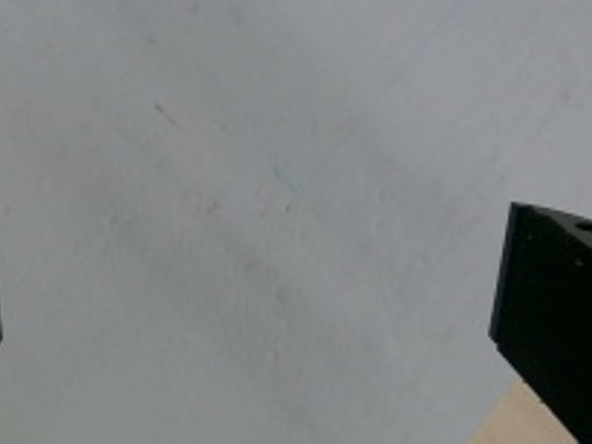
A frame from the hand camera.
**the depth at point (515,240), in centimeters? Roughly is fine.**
Approx. 11 cm

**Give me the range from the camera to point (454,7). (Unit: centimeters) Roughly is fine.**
Approx. 28 cm

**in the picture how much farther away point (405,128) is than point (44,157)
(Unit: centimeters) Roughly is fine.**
Approx. 4 cm

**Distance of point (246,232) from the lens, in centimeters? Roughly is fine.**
Approx. 25 cm

